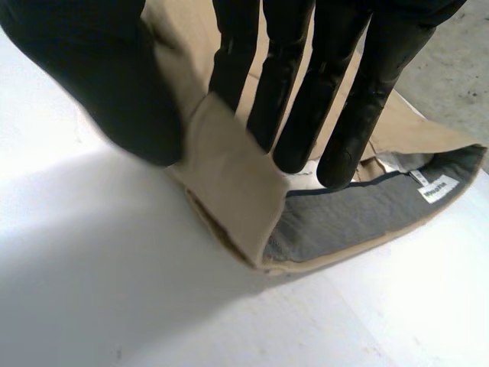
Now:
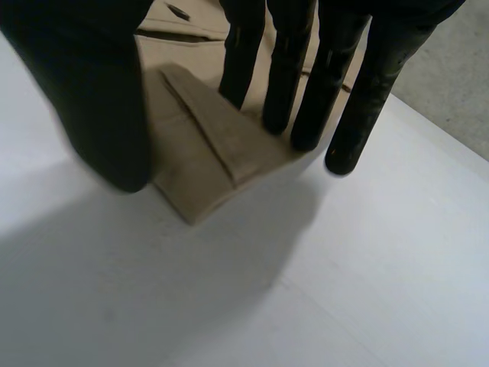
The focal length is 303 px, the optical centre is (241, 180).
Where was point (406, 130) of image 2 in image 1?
[485, 204]
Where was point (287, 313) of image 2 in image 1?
out of view
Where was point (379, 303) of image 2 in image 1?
out of view
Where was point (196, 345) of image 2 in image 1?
out of view
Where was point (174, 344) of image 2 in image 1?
out of view
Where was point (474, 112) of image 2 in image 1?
out of view
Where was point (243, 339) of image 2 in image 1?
out of view
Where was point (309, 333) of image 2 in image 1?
out of view
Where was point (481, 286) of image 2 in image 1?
out of view
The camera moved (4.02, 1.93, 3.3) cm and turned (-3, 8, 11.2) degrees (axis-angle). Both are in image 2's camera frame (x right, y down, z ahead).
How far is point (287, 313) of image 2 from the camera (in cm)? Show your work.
In image 1: out of view, so can't triangulate
Estimated depth ~ 11.1 cm
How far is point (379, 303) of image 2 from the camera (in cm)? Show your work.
In image 1: out of view, so can't triangulate
Estimated depth ~ 13.6 cm
